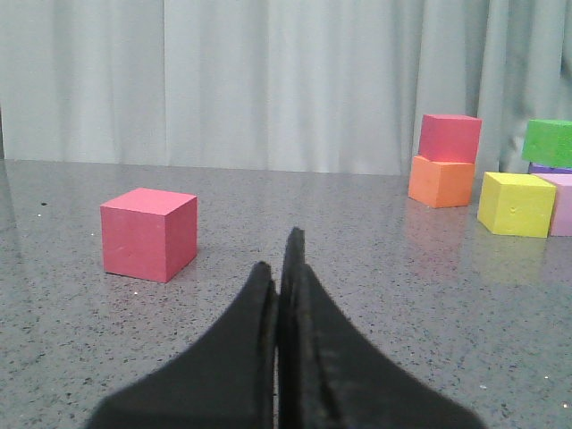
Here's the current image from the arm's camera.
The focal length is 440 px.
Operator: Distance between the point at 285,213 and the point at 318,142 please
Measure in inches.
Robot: About 10.2 inches
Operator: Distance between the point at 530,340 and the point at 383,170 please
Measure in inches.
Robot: About 20.0 inches
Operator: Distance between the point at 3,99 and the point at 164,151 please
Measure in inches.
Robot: About 11.6 inches
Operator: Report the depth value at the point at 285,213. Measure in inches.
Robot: About 22.1 inches
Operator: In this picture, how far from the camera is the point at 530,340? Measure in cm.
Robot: About 31.1 centimetres
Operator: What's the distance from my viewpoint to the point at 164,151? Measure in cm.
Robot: About 79.5 centimetres
